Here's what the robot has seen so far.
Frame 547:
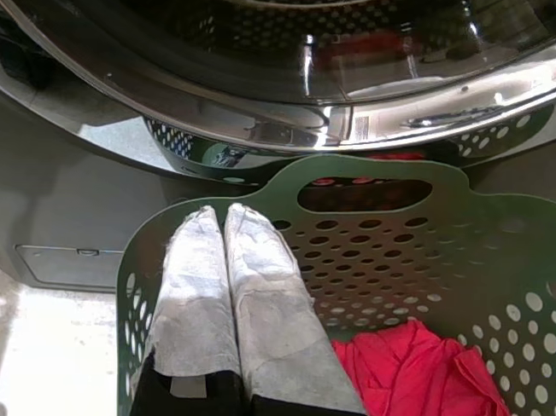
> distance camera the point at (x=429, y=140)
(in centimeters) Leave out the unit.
41.7
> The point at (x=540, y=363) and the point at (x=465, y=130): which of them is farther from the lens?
point at (x=540, y=363)
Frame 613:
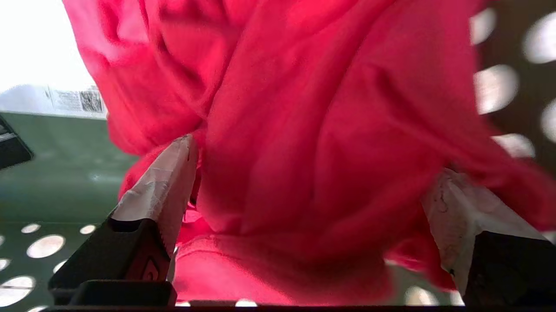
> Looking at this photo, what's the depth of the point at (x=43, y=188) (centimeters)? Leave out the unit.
20.7
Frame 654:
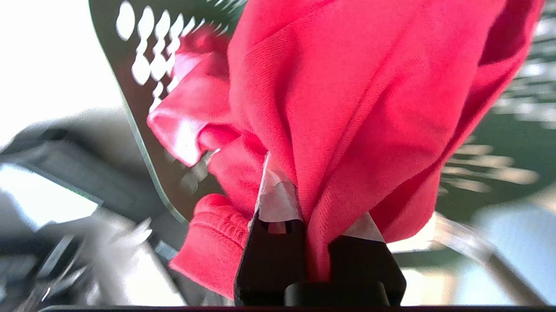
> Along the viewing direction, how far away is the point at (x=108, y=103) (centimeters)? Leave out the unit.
50.5
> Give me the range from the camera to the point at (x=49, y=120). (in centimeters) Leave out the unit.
53.2
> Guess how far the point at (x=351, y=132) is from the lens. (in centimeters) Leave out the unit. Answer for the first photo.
41.0
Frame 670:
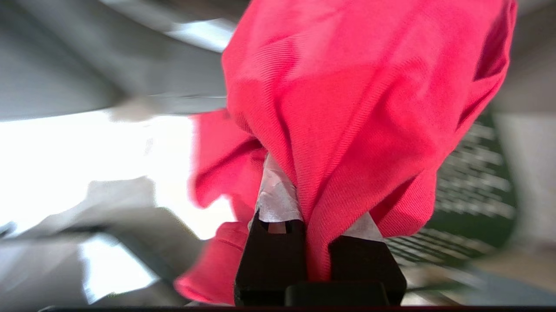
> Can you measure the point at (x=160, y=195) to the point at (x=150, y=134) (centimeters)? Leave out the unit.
14.9
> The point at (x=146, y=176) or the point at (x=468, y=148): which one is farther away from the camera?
point at (x=146, y=176)
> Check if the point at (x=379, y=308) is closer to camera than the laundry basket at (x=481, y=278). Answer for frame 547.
No
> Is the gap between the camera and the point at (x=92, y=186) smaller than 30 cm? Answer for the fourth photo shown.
No
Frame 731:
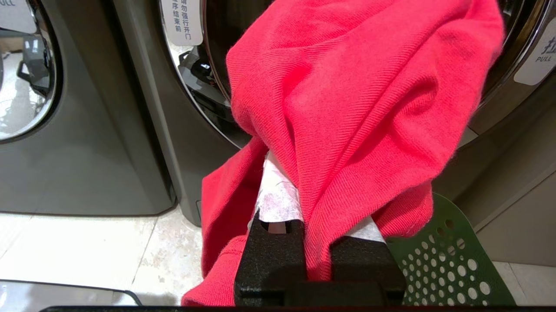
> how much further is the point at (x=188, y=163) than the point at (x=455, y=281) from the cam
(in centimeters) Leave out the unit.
14.6
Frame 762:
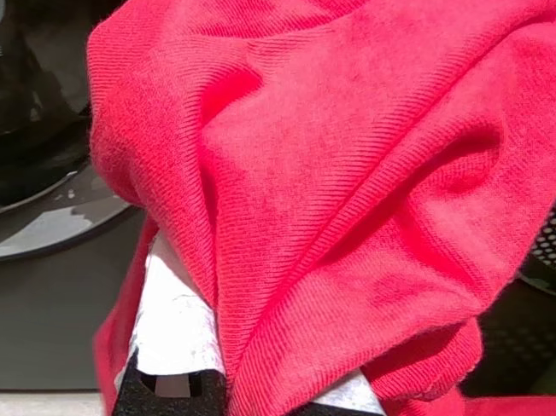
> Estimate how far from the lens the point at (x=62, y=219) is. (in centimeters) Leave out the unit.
50.4
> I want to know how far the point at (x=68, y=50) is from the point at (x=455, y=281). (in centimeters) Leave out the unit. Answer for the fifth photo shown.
71.3
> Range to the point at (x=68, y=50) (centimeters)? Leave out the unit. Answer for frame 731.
42.8
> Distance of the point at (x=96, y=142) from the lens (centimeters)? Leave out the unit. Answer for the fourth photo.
65.3
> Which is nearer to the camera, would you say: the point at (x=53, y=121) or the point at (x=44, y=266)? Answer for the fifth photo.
point at (x=53, y=121)
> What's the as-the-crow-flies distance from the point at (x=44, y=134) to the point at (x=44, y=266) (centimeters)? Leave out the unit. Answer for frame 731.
36.0
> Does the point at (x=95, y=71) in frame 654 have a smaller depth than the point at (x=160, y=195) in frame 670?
Yes
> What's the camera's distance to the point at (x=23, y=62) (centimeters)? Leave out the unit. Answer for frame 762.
41.5
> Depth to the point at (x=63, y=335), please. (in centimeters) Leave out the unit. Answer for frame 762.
63.5
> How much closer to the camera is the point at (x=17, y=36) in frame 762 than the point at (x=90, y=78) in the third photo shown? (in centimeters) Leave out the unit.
10.5
